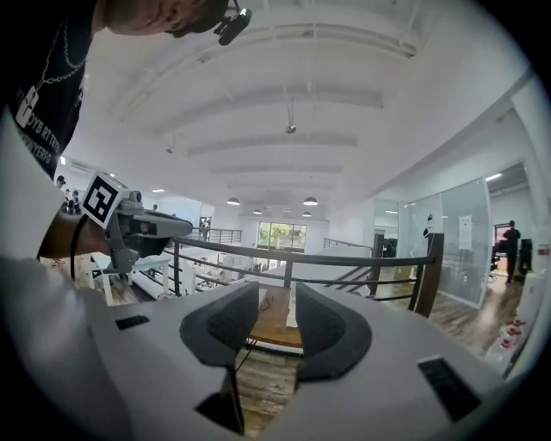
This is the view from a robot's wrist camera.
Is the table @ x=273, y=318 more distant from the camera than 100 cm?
No.

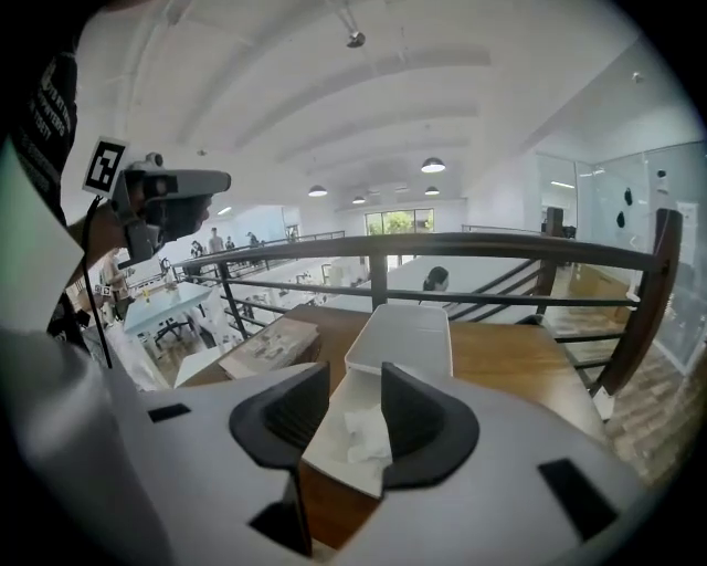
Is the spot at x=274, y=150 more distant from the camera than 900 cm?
No.

